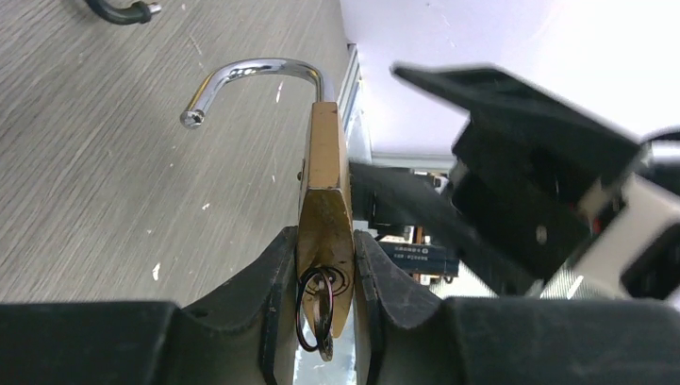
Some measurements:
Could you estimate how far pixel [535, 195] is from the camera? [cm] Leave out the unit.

23

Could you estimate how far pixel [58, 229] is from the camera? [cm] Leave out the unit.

18

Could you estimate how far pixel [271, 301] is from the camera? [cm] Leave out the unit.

9

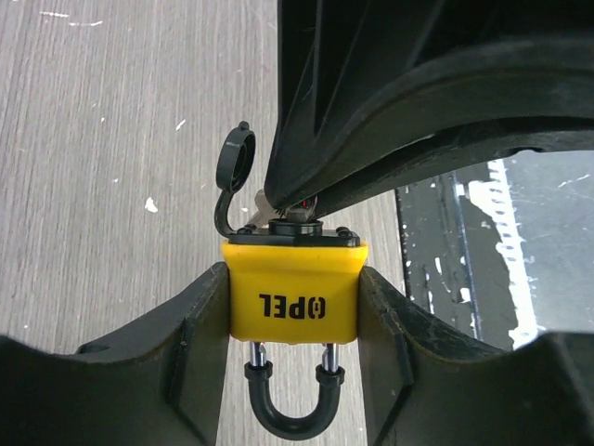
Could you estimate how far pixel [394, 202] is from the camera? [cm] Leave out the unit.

34

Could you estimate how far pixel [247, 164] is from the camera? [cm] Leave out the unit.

14

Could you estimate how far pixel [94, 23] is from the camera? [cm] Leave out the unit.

29

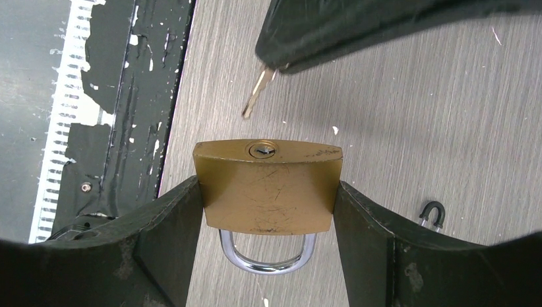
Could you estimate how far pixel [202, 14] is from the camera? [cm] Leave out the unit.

33

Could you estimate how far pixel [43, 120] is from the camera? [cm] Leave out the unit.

32

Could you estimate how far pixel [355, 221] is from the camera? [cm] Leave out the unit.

11

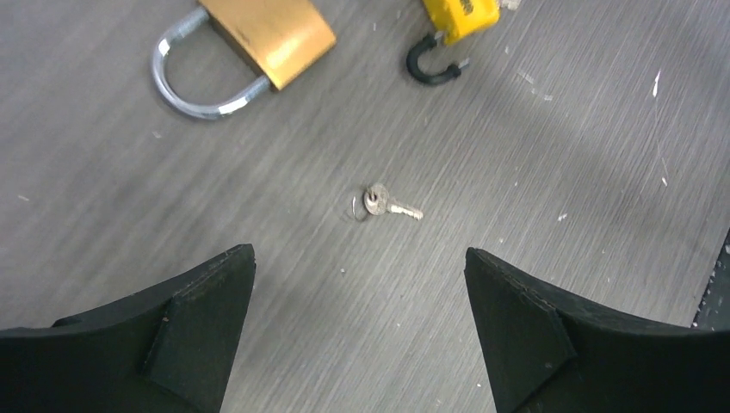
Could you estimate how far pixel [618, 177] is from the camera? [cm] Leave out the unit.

32

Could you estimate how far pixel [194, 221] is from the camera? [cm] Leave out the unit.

21

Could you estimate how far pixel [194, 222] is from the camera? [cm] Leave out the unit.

21

